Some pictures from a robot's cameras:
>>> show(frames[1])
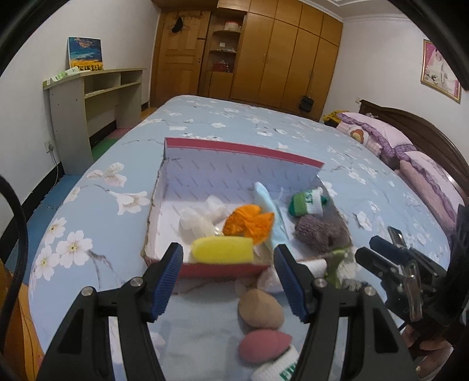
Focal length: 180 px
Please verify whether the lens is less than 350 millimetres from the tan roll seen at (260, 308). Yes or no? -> Yes
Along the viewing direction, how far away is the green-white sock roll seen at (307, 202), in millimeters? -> Roughly 277 millimetres
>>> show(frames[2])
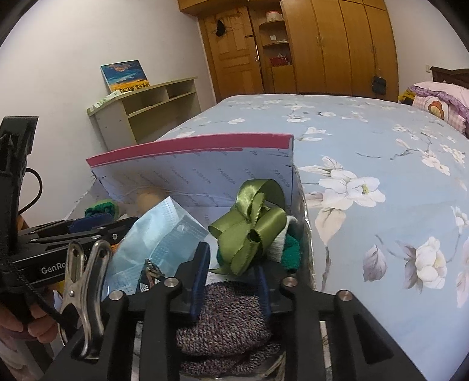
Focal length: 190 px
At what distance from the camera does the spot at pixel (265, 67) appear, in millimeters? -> Roughly 2524 millimetres
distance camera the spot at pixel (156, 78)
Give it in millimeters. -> Roughly 1693 millimetres
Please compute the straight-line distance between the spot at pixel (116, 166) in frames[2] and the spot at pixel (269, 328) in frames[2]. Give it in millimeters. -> Roughly 238 millimetres
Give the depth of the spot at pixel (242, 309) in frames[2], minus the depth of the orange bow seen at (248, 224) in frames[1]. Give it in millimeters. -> -127 millimetres
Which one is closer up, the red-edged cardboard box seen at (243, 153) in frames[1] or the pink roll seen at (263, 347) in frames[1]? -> The pink roll
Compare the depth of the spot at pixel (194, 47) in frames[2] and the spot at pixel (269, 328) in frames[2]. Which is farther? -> The spot at pixel (194, 47) in frames[2]
